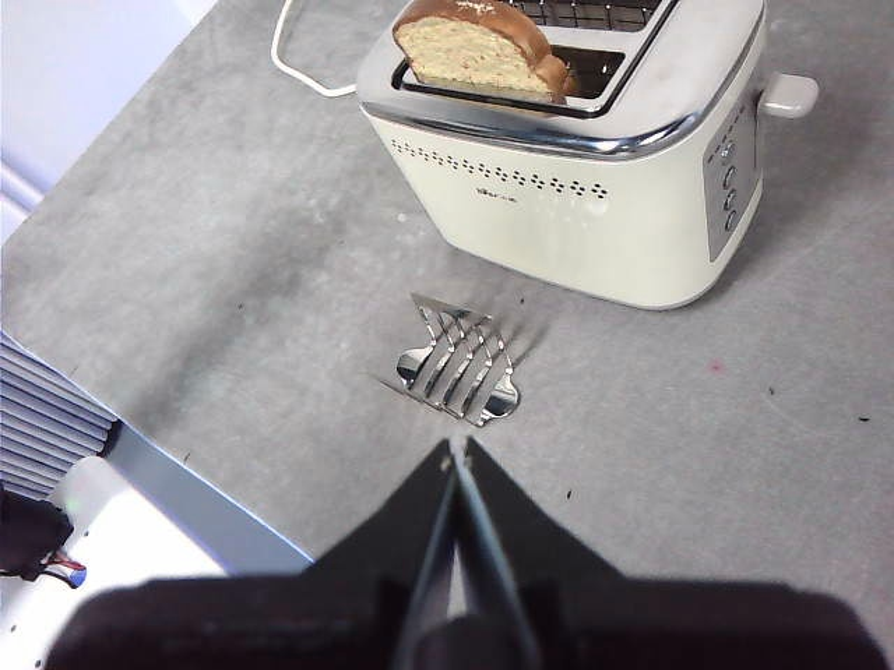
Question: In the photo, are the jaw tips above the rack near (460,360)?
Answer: no

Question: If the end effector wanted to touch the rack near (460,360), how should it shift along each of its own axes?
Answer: right: 0.2 cm, down: 13.5 cm, forward: 36.7 cm

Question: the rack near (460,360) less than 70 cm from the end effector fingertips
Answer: yes

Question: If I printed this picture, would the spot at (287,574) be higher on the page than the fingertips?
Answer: no

